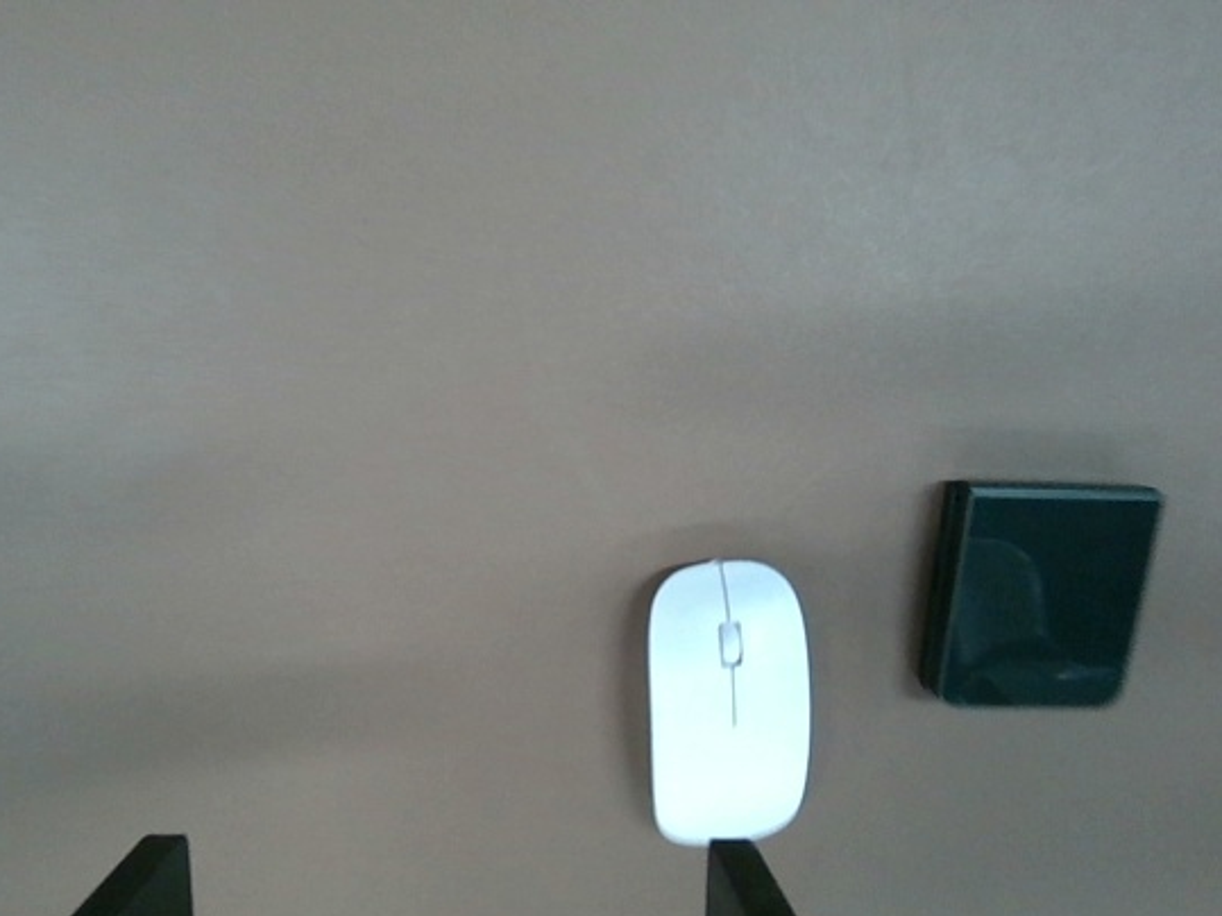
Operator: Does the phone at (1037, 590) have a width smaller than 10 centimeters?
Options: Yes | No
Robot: Yes
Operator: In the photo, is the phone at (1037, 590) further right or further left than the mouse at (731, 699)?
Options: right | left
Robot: right
